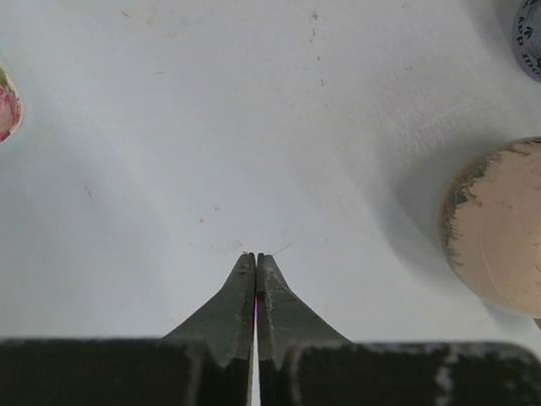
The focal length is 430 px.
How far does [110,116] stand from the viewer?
279 mm

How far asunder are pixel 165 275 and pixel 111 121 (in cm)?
10.8

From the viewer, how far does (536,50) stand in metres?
0.27

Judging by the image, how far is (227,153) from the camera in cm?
28.4

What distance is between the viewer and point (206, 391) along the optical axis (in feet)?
0.14

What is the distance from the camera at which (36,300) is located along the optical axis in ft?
0.96

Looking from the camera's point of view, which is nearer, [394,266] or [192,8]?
[192,8]

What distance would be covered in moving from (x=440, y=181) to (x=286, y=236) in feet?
0.36

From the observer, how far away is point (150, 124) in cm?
28.1

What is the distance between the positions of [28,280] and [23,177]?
7.0 centimetres

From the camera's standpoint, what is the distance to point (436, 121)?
286 millimetres

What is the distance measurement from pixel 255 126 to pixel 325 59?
0.06 m

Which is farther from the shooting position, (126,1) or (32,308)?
(32,308)

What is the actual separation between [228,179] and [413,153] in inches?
4.86

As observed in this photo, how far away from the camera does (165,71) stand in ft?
0.91

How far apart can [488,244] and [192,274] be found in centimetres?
18.2

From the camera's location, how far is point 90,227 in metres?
0.29

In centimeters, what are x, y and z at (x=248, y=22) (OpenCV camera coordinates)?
(-1.4, -11.5, 27.5)

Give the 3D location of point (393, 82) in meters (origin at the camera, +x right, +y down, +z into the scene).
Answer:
(0.080, -0.078, 0.282)

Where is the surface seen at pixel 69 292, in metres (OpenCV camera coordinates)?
(-0.138, 0.061, 0.292)
